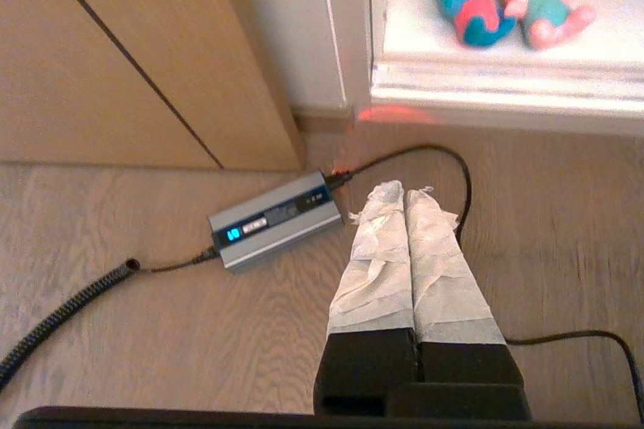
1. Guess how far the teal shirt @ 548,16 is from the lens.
0.704 meters
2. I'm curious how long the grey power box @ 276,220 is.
0.222 meters
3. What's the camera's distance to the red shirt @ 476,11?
0.705 meters
